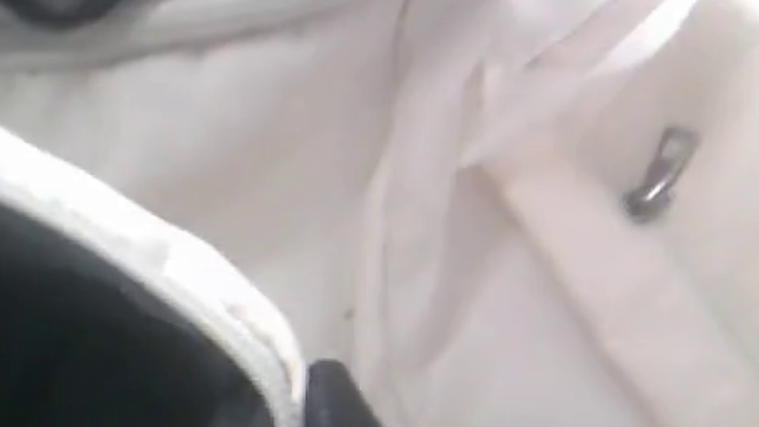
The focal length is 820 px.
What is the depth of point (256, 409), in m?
0.10
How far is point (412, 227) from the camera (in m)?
0.27
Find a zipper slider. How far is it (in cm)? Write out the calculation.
Location: (645, 204)
Endpoints: (634, 221), (690, 129)
Apparent size = √((690 - 634)² + (221 - 129)²) = 108 px
Real size ≈ 3.5 cm
Depth = focal length × real size / apparent size = 820 × 3.5 / 108 = 26.6 cm
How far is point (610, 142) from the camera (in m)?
0.28
